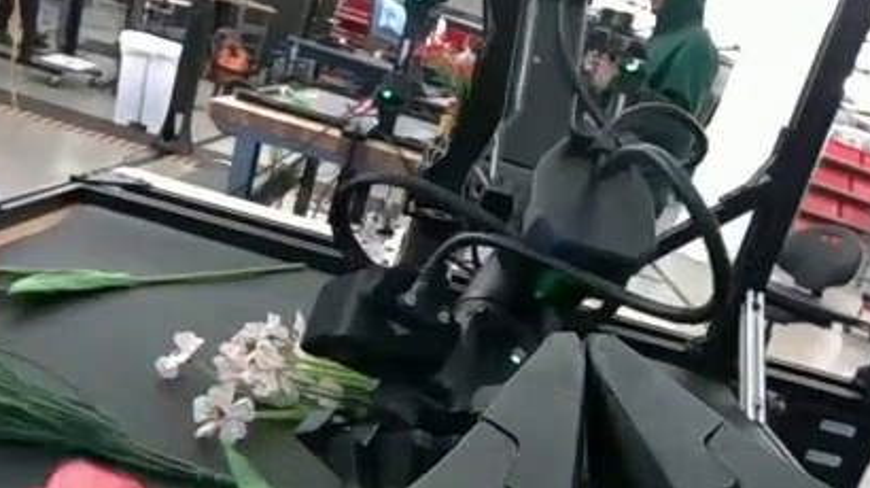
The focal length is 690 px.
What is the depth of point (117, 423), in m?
0.403
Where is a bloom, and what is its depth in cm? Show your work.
Position in the image: (225, 412)
Edges: (194, 414), (253, 414)
Size in pixels = 253 - 194 = 59 px
Physical size ≈ 3.6 cm
Depth = focal length × physical size / size in pixels = 690 × 3.6 / 59 = 42.1 cm
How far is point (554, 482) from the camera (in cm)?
6.2
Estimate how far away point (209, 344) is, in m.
0.523
